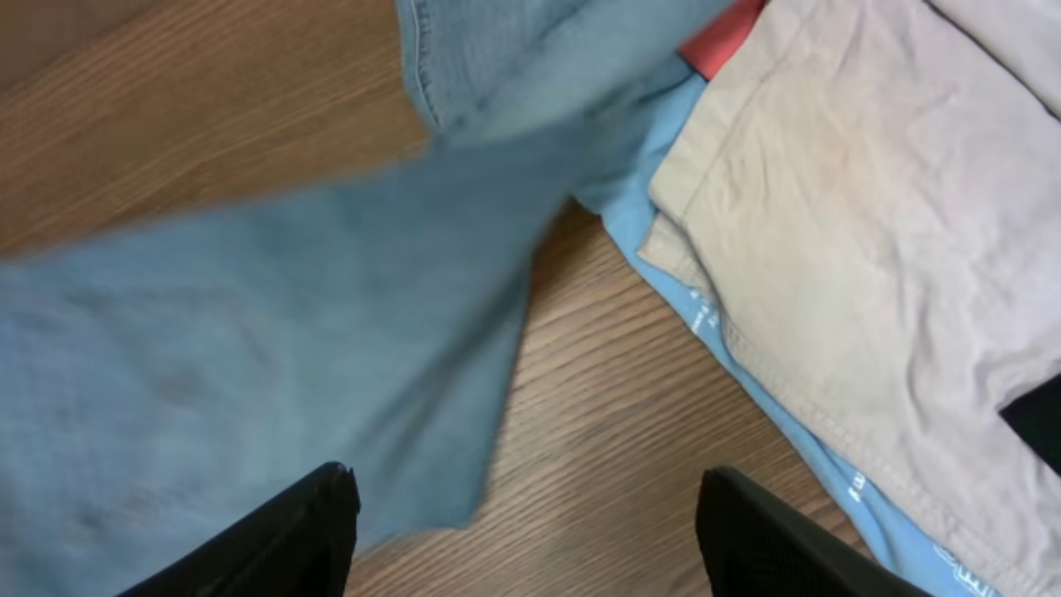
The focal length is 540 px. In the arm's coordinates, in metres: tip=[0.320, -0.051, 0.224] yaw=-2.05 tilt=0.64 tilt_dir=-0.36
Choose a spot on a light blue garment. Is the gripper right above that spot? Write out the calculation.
Light blue garment: pixel (912, 556)
Going straight down, the gripper lands at: (561, 435)
Error right in the picture ≈ 0.183 m
Error up in the picture ≈ -0.059 m
Picture right, in the arm's axes = (cos(yaw), sin(yaw)) = (cos(-2.05), sin(-2.05)) = (-0.461, -0.887)
Picture up, in the arm's axes = (-sin(yaw), cos(yaw)) = (0.887, -0.461)
Move = error right × picture right + error up × picture up = 0.183 × (-0.461, -0.887) + (-0.059) × (0.887, -0.461) = (-0.137, -0.135) m
Target = tip + move = (0.320, -0.051) + (-0.137, -0.135) = (0.183, -0.186) m
Length of the move = √((-0.137)² + (-0.135)²) = 0.192 m
Lined up (within 0.02 m)? 0.192 ≥ 0.02, so no
